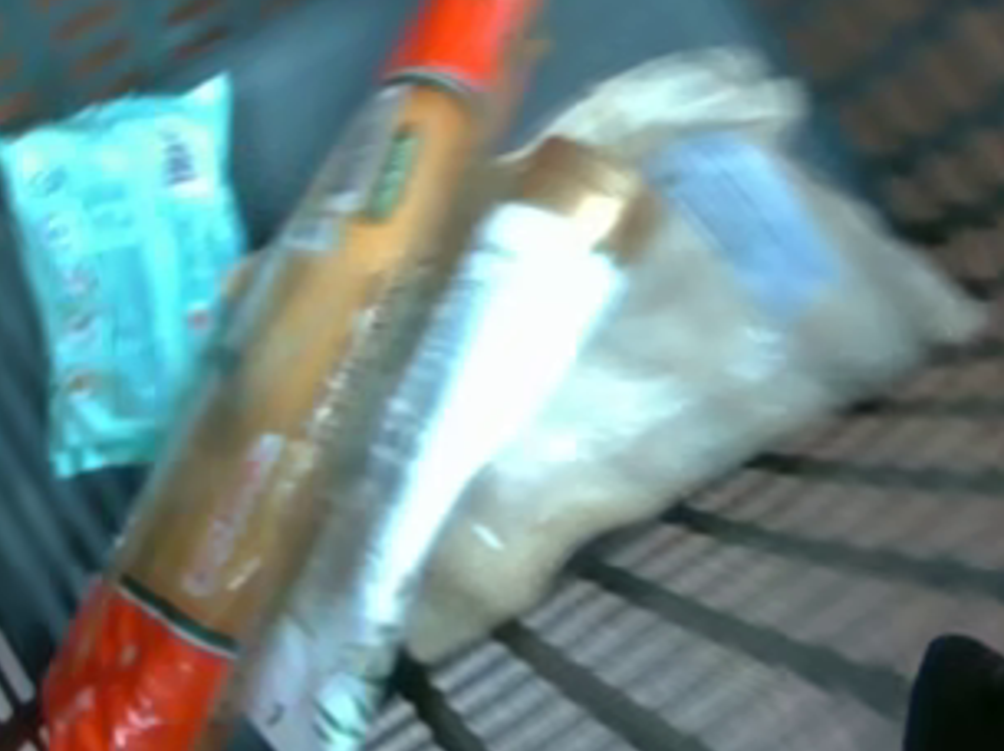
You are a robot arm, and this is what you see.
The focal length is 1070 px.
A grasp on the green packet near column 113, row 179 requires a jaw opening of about 7.2 centimeters.
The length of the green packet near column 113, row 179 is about 11.0 centimeters.
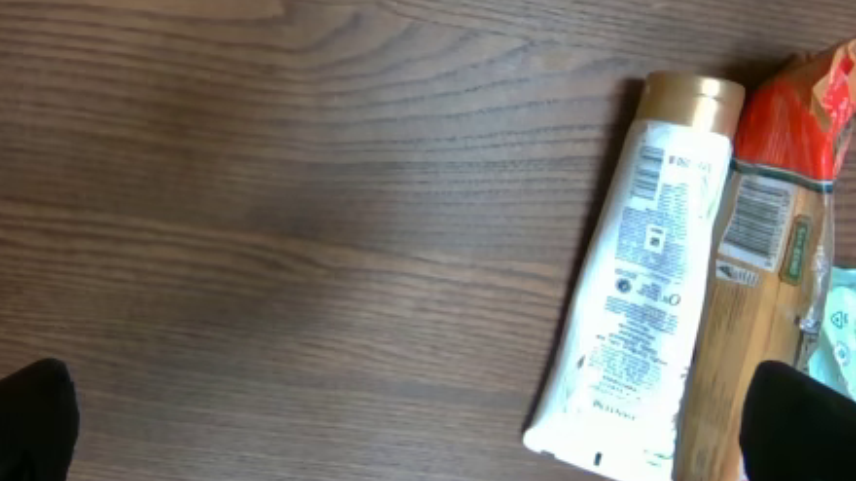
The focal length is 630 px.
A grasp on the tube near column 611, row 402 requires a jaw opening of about 5.8 centimeters.
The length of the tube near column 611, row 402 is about 21.3 centimeters.
